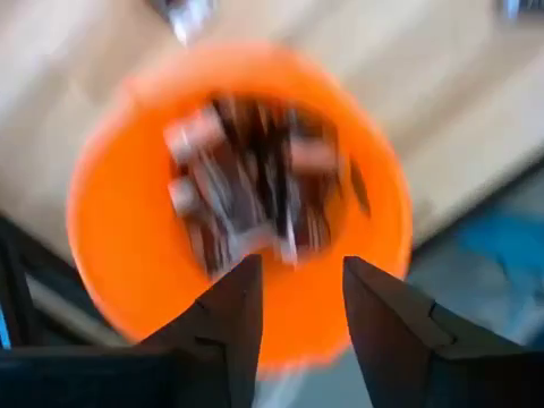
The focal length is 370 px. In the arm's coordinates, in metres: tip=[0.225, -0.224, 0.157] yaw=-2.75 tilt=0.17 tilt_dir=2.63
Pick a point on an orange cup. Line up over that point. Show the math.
Orange cup: at (143, 273)
Where the gripper would land: (271, 158)
Gap right in the picture ~ -0.070 m
Gap up in the picture ~ -0.050 m
Picture right, in the arm's axes = (cos(yaw), sin(yaw)) = (cos(-2.75), sin(-2.75)) = (-0.924, -0.382)
Picture up, in the arm's axes = (-sin(yaw), cos(yaw)) = (0.382, -0.924)
Move = gap right * picture right + gap up * picture up = -0.070 * (-0.924, -0.382) + (-0.050) * (0.382, -0.924) = (0.046, 0.073) m
Target = tip + move = (0.225, -0.224) + (0.046, 0.073) = (0.271, -0.151) m
Length of the move = sqrt(0.046**2 + 0.073**2) = 0.086 m
Lined up to begin with (within 0.02 m)? 0.086 >= 0.02, so no
